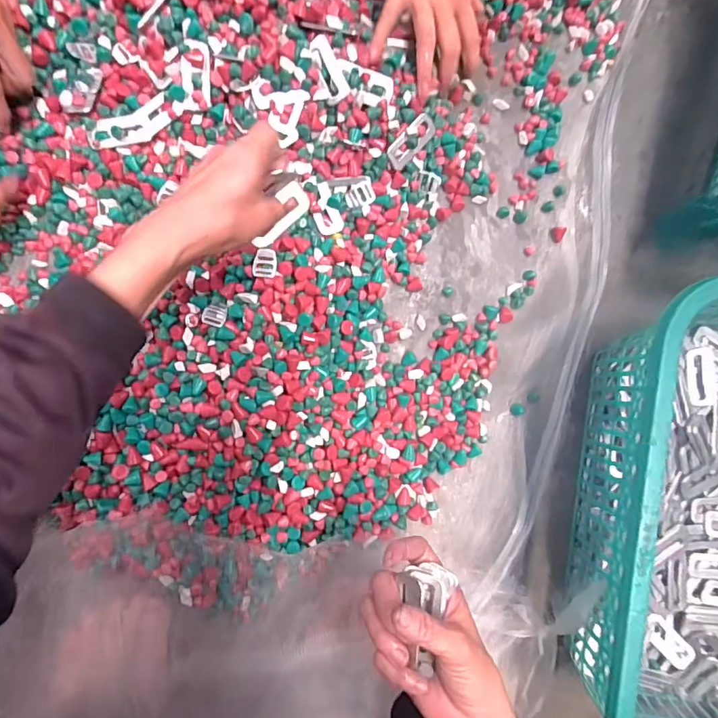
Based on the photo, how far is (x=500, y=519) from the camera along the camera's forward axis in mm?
506

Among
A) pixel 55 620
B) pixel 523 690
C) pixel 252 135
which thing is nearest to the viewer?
pixel 252 135

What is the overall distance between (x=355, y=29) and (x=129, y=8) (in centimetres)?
21.2

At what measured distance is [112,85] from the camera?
1.473 ft

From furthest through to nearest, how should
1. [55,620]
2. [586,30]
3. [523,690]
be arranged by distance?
[586,30] → [523,690] → [55,620]

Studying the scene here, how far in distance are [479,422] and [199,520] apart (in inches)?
12.17

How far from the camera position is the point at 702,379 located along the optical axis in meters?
0.493

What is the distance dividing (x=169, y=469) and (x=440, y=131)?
43.7 cm

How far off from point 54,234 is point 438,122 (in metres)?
0.395

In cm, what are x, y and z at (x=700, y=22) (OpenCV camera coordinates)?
(41.1, -40.4, 56.6)

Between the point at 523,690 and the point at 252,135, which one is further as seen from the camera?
the point at 523,690

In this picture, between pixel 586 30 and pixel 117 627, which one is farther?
pixel 586 30

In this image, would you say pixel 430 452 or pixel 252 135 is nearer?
pixel 252 135

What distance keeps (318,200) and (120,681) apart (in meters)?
0.489

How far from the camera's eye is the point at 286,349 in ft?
1.511

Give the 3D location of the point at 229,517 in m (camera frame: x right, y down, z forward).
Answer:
(-0.127, 0.155, 0.455)

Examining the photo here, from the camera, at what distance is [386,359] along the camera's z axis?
499 millimetres

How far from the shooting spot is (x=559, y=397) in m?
0.534

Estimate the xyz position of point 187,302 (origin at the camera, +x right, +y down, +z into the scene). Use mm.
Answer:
(-168, -56, 458)

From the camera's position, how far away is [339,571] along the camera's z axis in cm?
47.4

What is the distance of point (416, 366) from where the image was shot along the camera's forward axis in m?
0.505

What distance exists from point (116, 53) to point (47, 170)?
132 mm

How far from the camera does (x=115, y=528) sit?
1.448ft
